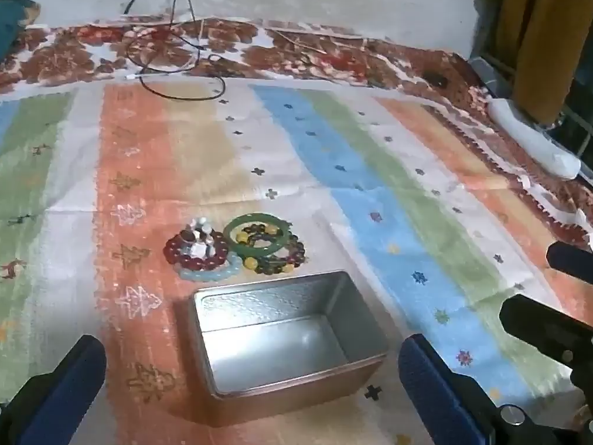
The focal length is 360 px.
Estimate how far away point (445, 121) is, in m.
0.865
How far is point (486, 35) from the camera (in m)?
1.065
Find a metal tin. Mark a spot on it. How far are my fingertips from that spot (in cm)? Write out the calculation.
Where the fingertips would meet: pixel (251, 333), depth: about 13.1 cm
Metal tin: pixel (280, 345), depth: about 31.6 cm
Forward = object depth - fingertip depth = 31.6 - 13.1 = 18.5 cm
Right of the fingertips: about 2.6 cm
Down from the fingertips: about 6.1 cm
Total distance = sqrt(forward^2 + right^2 + down^2) = sqrt(18.5^2 + 2.6^2 + 6.1^2) = 19.7 cm
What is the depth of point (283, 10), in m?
0.969
